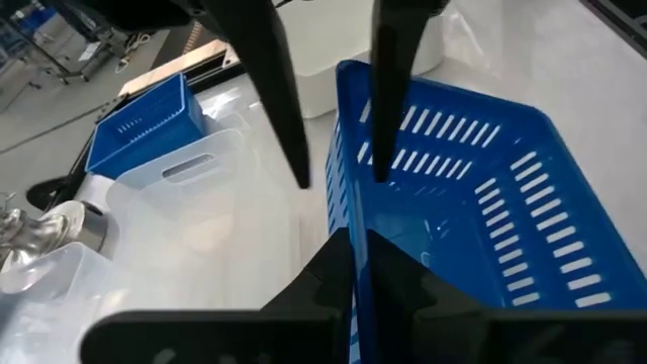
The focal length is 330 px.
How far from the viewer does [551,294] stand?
5.95 inches

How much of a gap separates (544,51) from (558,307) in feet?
0.92

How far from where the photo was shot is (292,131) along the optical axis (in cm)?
12.0

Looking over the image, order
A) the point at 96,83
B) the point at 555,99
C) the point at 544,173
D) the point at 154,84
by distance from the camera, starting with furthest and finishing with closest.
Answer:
the point at 96,83 → the point at 154,84 → the point at 555,99 → the point at 544,173

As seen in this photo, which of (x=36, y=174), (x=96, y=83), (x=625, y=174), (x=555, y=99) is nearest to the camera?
(x=625, y=174)

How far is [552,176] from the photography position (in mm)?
158

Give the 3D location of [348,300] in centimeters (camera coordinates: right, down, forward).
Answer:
(0.4, 2.2, 6.3)

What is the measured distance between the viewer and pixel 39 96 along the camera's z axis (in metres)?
4.03

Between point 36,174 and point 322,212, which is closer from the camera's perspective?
point 322,212

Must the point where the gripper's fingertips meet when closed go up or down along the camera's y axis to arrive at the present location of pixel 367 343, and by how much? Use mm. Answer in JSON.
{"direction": "down", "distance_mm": 19}

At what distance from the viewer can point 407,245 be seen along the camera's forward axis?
0.18 metres

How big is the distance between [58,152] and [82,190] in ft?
10.15

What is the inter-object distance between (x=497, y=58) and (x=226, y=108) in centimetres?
36.2

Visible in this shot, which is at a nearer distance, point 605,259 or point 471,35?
point 605,259

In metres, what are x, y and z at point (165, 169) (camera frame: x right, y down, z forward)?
(-0.147, -0.014, 0.297)

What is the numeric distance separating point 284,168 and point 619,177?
29.1 centimetres

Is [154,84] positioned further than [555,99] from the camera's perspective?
Yes

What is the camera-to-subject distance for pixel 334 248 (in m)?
0.09

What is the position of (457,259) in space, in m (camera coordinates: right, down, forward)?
(0.073, 0.042, 0.182)

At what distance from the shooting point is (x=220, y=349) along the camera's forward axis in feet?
0.12

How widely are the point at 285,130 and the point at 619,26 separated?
1.191 ft

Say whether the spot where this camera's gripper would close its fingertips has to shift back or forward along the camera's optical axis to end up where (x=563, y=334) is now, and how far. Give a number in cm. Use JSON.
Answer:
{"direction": "back", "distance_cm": 7.4}

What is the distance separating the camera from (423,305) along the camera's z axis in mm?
59

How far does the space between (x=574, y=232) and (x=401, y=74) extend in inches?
4.34

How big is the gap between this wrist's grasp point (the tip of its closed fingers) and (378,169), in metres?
0.03

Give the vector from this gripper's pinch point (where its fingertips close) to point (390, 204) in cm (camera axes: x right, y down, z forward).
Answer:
(2.7, -0.8, 8.0)

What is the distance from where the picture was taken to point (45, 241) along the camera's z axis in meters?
0.39
